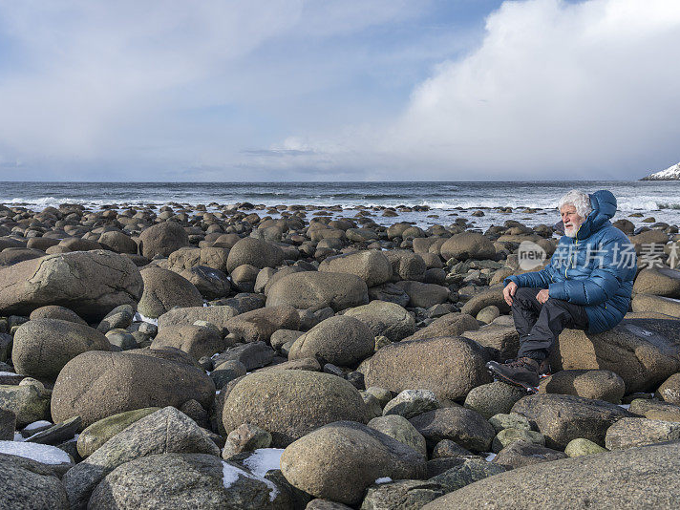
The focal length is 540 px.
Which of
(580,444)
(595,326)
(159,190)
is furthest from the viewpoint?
(159,190)

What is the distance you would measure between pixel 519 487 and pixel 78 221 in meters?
24.4

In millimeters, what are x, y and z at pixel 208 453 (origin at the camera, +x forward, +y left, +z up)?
(2968, 719, -1087)

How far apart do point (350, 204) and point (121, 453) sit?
107 ft

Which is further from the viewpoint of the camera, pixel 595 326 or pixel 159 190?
pixel 159 190

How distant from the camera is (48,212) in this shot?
26141 millimetres

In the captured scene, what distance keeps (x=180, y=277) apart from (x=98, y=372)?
436 centimetres

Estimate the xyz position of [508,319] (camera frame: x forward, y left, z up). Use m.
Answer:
(6.75, -2.12, -0.81)

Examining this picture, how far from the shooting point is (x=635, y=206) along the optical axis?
3228 cm

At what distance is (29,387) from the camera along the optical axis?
419cm

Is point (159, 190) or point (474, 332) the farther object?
point (159, 190)

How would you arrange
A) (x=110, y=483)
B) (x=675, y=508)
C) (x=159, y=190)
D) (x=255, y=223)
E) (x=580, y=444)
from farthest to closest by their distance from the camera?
(x=159, y=190) > (x=255, y=223) > (x=580, y=444) > (x=110, y=483) > (x=675, y=508)

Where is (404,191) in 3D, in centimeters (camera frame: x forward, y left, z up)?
(5213, -625, 615)

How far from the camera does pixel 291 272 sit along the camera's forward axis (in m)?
9.32

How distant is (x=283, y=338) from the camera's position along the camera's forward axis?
6.30m

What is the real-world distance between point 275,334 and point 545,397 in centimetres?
325

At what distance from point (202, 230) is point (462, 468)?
60.2 ft

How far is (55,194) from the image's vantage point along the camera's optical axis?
4928 centimetres

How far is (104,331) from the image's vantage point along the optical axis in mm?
6817

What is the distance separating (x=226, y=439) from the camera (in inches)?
134

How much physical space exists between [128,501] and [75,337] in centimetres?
302

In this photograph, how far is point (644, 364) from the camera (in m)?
4.64

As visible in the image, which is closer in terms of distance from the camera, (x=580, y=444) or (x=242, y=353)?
(x=580, y=444)
